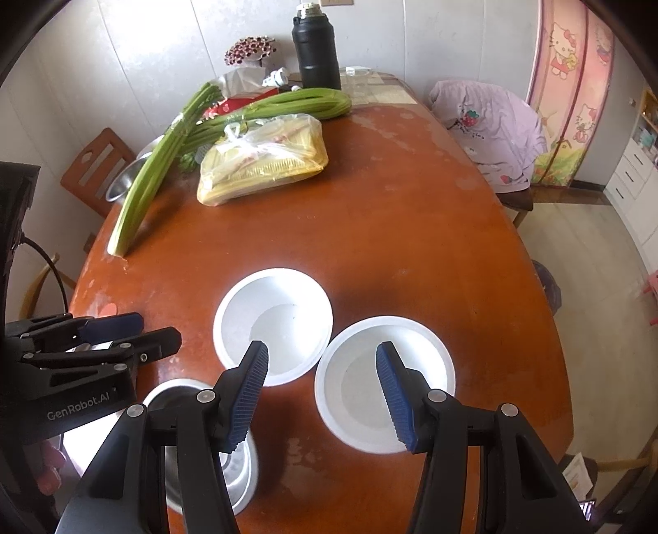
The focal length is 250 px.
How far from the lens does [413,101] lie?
52.0 cm

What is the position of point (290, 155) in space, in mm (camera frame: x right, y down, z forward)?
(-50, -185, 342)

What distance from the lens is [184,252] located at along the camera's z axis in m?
0.344

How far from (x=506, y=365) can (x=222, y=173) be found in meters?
0.441

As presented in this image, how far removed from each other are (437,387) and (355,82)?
0.839 metres

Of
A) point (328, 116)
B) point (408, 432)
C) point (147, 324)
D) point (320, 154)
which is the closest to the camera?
point (408, 432)

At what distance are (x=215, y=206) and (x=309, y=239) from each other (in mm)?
189

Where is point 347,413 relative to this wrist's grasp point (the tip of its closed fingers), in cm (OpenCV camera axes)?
(1.9, 7.9, 7.1)

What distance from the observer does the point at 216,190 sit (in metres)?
0.336

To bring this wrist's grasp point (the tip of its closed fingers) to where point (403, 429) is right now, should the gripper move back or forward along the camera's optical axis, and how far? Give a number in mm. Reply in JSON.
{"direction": "back", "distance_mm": 55}

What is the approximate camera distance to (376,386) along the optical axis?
0.711 feet

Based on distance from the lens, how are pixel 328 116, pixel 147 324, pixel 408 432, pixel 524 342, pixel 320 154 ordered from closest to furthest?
pixel 408 432
pixel 524 342
pixel 147 324
pixel 320 154
pixel 328 116

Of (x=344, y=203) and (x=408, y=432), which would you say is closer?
(x=408, y=432)

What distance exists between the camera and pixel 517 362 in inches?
8.09

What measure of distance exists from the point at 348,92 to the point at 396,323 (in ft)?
2.251

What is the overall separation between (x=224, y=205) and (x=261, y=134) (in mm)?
135

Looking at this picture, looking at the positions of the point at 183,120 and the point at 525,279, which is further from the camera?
the point at 183,120

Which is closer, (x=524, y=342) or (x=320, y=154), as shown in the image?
(x=524, y=342)

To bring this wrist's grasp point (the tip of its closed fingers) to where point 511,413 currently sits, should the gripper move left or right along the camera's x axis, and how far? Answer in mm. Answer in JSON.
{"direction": "right", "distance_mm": 64}

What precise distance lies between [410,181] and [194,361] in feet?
1.271

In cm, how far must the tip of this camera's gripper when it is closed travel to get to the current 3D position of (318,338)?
7.2

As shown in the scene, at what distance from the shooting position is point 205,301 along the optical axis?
0.294m

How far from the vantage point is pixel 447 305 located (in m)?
0.252

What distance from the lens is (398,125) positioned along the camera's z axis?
1.485 ft

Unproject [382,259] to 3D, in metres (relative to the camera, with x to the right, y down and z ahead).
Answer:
(0.067, -0.025, 0.291)

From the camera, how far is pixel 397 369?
0.095 meters

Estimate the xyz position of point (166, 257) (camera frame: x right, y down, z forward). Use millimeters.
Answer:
(-250, -37, 345)
